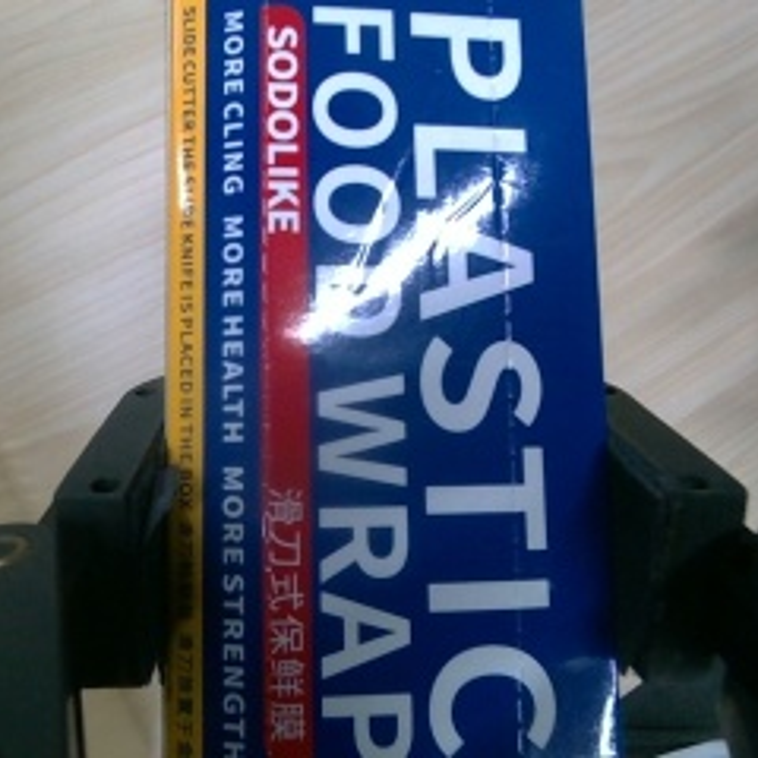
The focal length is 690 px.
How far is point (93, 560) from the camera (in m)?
0.07
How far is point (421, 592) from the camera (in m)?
0.08
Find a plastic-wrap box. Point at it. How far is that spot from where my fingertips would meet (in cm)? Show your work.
Where the fingertips would meet: pixel (365, 418), depth ≈ 11.2 cm
Plastic-wrap box: pixel (390, 390), depth ≈ 8.2 cm
Ahead = object depth − fingertip depth = 8.2 − 11.2 = -3.0 cm
Right of the fingertips ≈ 0.0 cm
Down from the fingertips ≈ -0.5 cm
Straight-line distance = √(ahead² + right² + down²) = √((-3.0)² + 0.0² + (-0.5)²) = 3.0 cm
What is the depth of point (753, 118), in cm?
38.0
